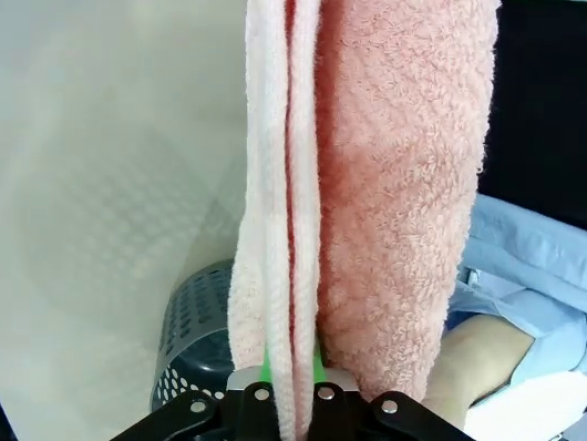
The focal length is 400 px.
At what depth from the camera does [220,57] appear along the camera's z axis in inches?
17.69

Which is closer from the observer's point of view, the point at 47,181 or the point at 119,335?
the point at 47,181

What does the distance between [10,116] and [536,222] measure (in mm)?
586

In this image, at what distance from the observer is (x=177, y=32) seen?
0.43 metres

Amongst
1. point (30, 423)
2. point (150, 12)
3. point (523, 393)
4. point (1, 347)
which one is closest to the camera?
point (150, 12)

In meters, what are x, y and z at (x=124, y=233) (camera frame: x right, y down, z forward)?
(-0.210, 0.015, 0.470)

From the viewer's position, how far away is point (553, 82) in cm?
29.9

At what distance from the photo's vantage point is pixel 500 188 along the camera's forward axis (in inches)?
14.41

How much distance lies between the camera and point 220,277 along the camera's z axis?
1.472 ft

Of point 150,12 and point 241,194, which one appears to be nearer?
point 150,12

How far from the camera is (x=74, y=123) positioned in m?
0.42

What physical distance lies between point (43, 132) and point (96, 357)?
0.32m

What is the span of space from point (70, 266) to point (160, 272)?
0.12 m

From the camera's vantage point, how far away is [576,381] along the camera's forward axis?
1.02m

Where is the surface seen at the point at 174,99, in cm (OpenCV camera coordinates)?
(-14.0, -14.5, 44.7)

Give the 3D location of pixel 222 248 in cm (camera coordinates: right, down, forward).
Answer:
(-9.3, 3.7, 51.5)

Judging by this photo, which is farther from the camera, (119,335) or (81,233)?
(119,335)

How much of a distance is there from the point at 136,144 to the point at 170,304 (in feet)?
0.68

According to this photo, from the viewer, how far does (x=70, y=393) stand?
1.632ft

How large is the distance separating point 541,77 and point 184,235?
44.1cm

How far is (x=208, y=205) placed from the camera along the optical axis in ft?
1.62

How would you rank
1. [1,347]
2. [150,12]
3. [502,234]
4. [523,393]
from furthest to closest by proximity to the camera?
[523,393] > [1,347] > [150,12] > [502,234]

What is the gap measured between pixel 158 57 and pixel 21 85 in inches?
6.83
